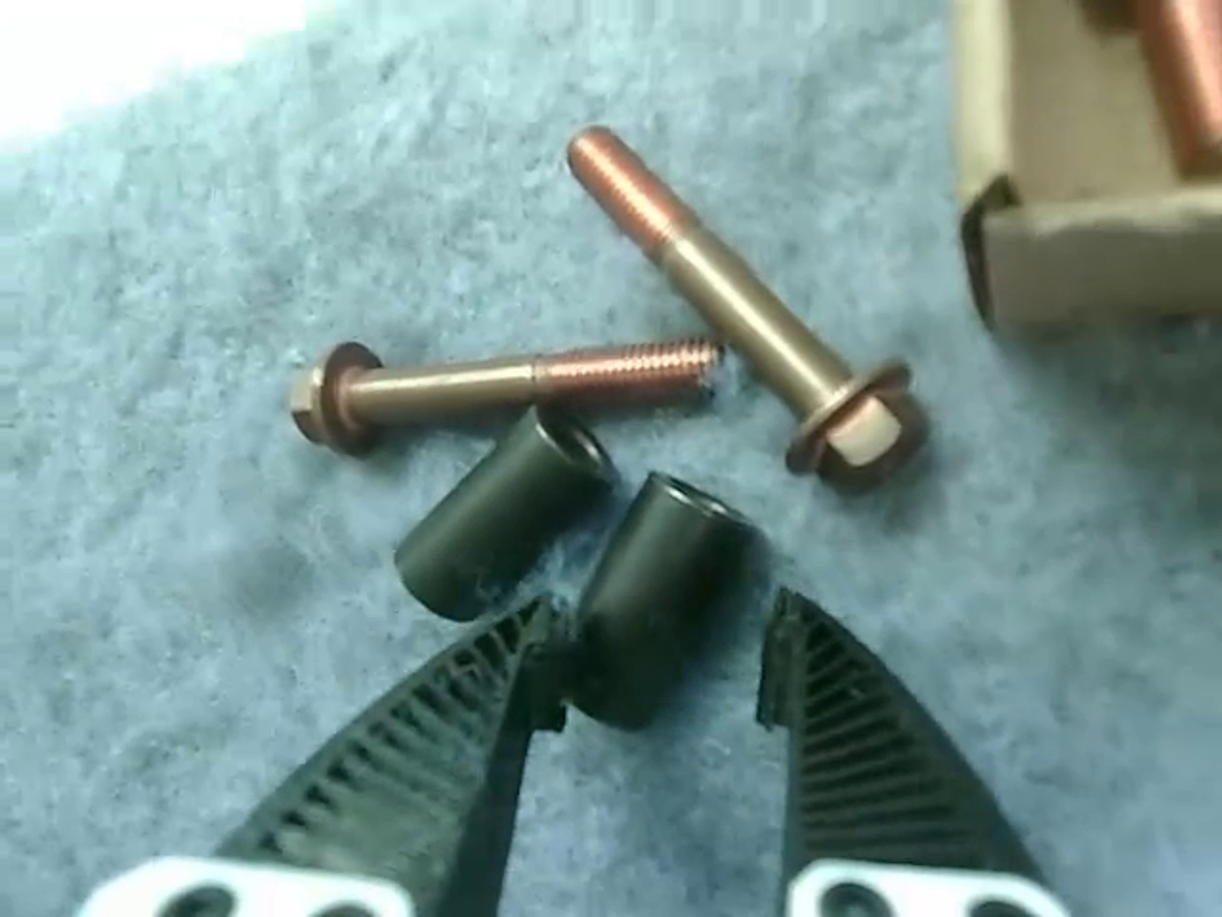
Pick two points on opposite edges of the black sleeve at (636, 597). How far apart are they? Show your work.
True size ≈ 1.9 cm
Endpoints: (595, 572), (703, 637)
Size in the image = √((703 - 595)² + (637 - 572)²) = 126 px
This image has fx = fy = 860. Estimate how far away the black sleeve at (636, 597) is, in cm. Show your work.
Depth = focal length × true size / size in the image = 860 × 1.9 / 126 = 13.0 cm
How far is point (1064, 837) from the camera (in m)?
0.109
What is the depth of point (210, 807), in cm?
16.8
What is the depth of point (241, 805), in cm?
16.5
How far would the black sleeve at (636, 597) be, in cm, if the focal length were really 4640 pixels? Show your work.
Depth = focal length × true size / size in the image = 4640 × 1.9 / 126 = 70.0 cm
